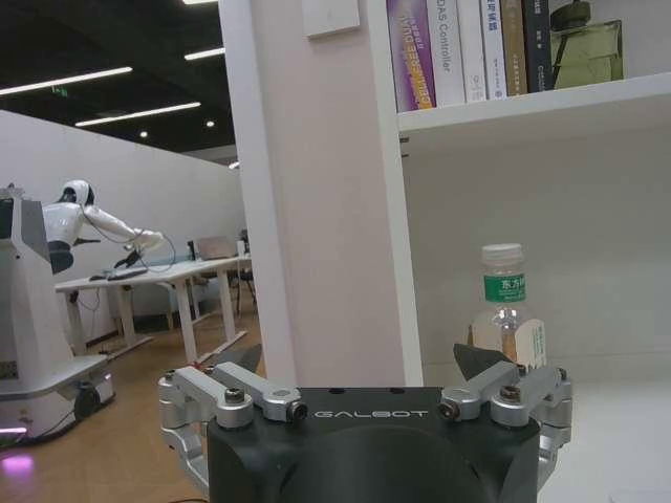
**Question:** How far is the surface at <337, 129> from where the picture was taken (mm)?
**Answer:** 656mm.

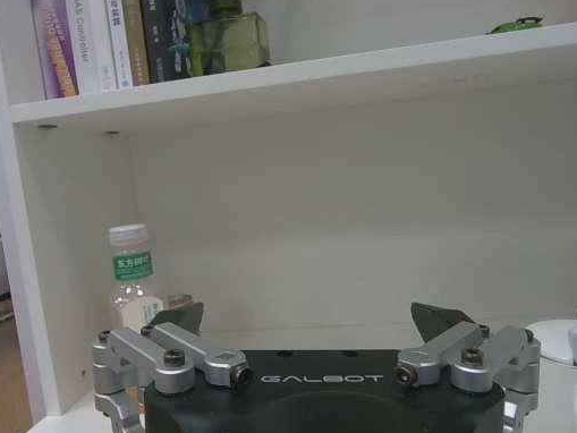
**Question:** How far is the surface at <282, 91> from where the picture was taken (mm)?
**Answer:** 455mm.

